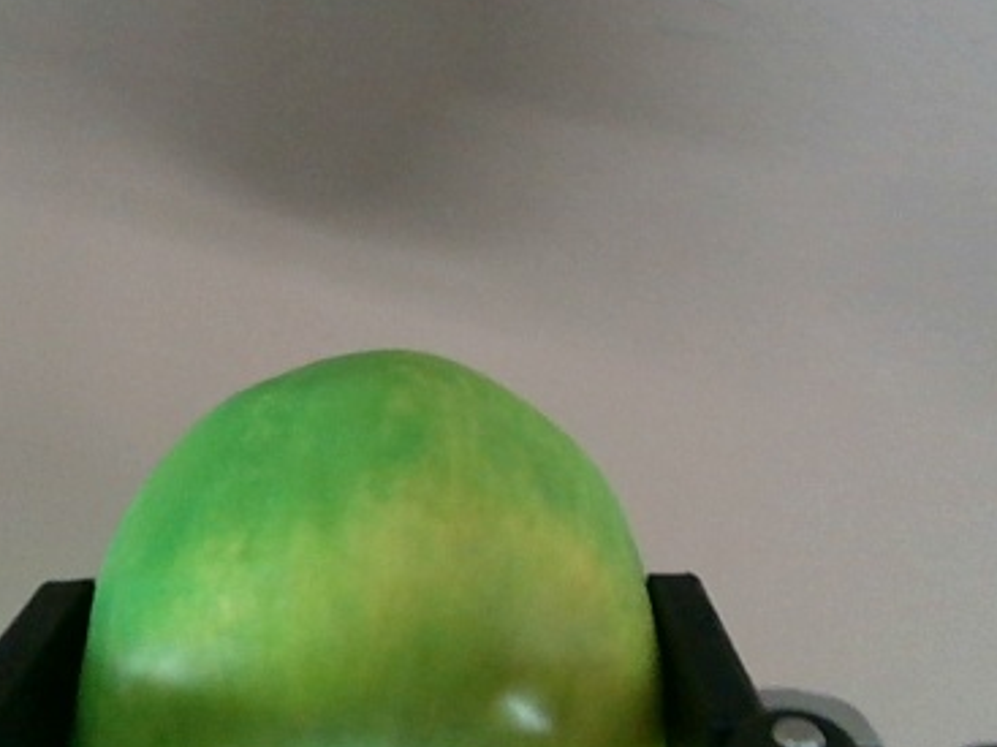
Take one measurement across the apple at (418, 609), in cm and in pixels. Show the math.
Real size: about 7.1 cm
Edge pixels: (93, 609), (647, 609)
Size in pixels = 647 - 93 = 554 px
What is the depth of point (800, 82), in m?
0.284
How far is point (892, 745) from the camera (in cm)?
42.8
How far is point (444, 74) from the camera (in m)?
0.309
